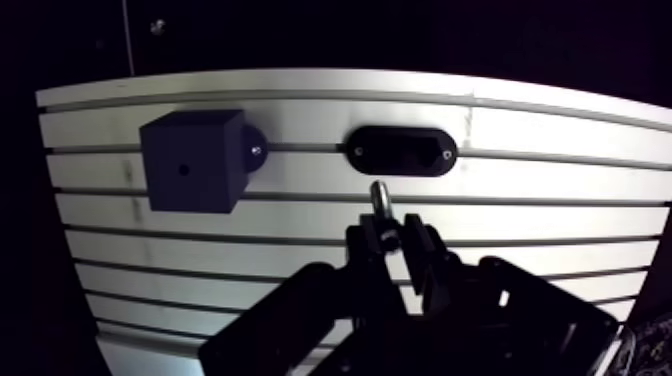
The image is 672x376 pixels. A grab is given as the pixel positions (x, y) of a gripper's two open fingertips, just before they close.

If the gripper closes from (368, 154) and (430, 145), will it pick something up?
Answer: No

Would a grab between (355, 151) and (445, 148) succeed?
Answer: No

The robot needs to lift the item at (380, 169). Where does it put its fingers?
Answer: [[397, 179], [405, 118]]

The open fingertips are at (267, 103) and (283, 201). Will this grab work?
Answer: No

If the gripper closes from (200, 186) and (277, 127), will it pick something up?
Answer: No

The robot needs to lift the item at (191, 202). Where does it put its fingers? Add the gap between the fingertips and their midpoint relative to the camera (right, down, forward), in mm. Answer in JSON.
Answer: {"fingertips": [[225, 109], [242, 204]], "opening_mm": 86, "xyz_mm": [-75, -28, 322]}

